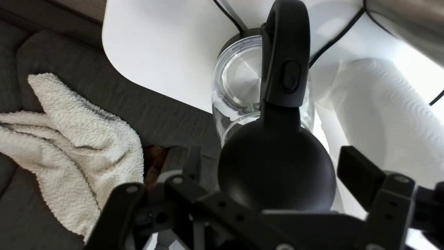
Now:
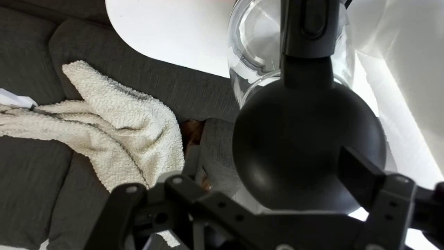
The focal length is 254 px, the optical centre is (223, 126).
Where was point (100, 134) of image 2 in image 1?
[55, 150]
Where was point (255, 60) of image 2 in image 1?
[234, 100]
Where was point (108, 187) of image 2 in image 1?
[53, 209]
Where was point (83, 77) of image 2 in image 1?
[49, 90]
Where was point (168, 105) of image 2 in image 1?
[135, 128]
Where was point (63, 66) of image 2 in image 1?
[30, 76]
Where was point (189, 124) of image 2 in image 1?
[153, 150]
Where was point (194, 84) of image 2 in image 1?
[164, 111]
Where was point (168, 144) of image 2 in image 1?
[129, 168]
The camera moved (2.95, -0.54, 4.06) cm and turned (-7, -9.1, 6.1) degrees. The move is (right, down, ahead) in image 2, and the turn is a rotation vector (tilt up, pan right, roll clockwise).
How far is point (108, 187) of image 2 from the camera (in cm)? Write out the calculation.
In image 1: (53, 209)
Lens distortion: small
With the camera's turn undone = (53, 209) rotated by (7, 9.1, -6.1) degrees = (117, 184)
Shift in x = 117 − 108 = 9 px, too small to triangulate
Depth by eye ≈ 119.1 cm
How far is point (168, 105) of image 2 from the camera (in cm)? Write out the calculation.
In image 1: (135, 128)
Lens distortion: small
With the camera's turn undone = (135, 128) rotated by (7, 9.1, -6.1) degrees = (177, 104)
Shift in x = 177 − 168 = 9 px, too small to triangulate
Depth by eye ≈ 110.6 cm
